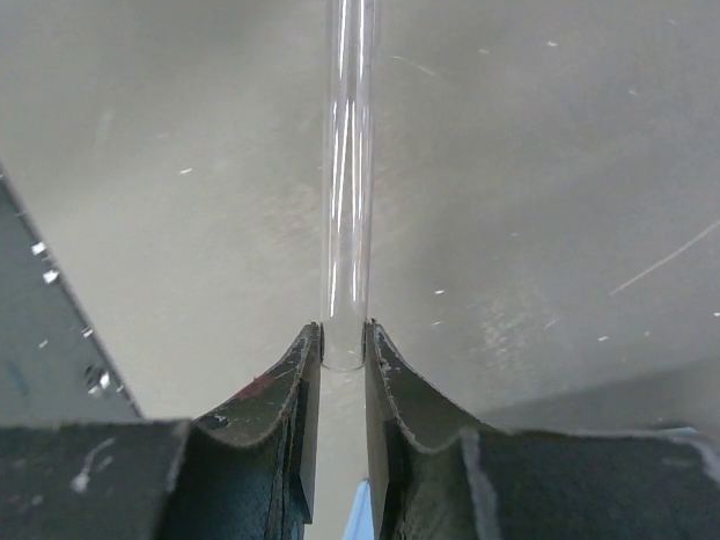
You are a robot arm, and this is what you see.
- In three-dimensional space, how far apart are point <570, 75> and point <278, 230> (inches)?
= 5.9
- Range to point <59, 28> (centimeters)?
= 22.9
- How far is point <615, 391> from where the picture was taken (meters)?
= 0.216
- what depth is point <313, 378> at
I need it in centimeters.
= 10.3
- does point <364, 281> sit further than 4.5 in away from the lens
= Yes
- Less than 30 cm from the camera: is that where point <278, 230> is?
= Yes
